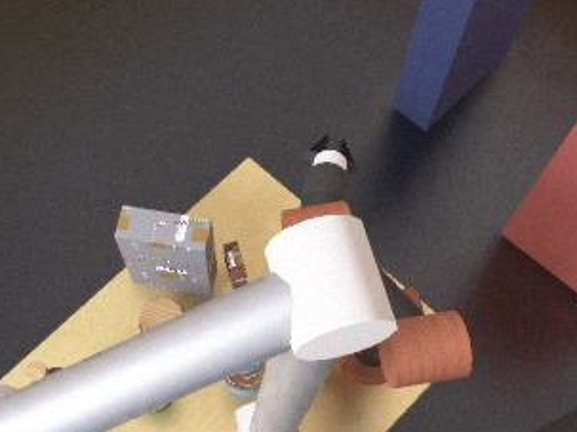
line length the spot at (195, 356) to the box seen at (168, 250)	2 feet.
the spot at (229, 349) or the box seen at (168, 250) farther away	The box seen at (168, 250).
the spot at (204, 290) distance from viewpoint	5 feet.
line length the spot at (256, 389) to the spot at (225, 19)	5 feet.
nearer item, the spot at (198, 368) vs the spot at (370, 362)	The spot at (198, 368).
the spot at (195, 356) camera depth	2 feet.
